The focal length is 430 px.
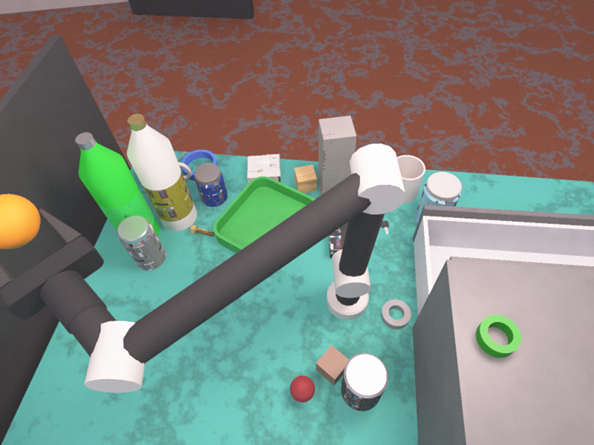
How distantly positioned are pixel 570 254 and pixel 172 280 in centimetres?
87.8

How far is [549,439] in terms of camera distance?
50.4cm

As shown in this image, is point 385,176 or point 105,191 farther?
point 105,191

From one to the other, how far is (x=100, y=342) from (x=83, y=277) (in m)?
0.136

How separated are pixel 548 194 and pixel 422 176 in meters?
0.338

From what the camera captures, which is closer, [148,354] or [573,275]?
[148,354]

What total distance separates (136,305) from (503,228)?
0.791m

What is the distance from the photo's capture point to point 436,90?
2354mm

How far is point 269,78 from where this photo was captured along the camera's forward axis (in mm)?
2470

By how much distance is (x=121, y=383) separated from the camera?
1.690ft

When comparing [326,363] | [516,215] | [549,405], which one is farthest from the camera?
[516,215]

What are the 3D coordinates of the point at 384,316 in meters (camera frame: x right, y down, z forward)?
(0.177, 0.190, 0.869)

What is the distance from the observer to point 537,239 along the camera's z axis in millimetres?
908

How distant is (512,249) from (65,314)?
873 mm

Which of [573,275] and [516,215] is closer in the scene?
[573,275]

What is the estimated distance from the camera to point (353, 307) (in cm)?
86.5

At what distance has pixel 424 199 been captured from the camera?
3.079 ft

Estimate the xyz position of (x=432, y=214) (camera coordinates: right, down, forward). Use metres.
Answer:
(0.281, -0.016, 0.890)

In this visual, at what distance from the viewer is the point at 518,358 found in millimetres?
558

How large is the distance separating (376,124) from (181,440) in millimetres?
1816

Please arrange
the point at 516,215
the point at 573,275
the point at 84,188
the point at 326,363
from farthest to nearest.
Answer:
the point at 84,188 > the point at 516,215 > the point at 326,363 > the point at 573,275

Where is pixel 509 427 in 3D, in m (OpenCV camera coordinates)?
(0.254, 0.245, 0.512)

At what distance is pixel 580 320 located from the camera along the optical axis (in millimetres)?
585
